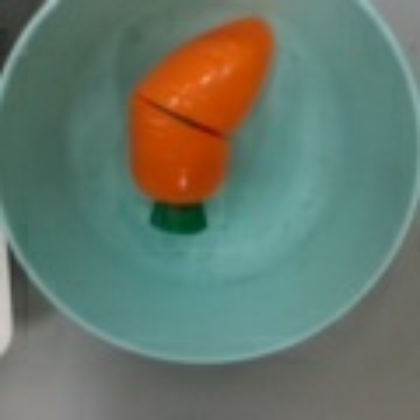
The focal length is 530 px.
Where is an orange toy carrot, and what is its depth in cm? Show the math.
Pixel: (183, 113)
Opposite edges: (154, 198), (222, 29)
Span in the image = sqrt((222 - 154)^2 + (198 - 29)^2) = 182 px
Actual span ≈ 5.8 cm
Depth = focal length * actual span / span in the image = 530 * 5.8 / 182 = 16.9 cm
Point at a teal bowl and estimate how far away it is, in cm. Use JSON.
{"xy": [320, 197], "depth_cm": 20.1}
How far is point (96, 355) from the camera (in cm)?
23.5
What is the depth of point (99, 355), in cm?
23.5
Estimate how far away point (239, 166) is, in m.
0.202
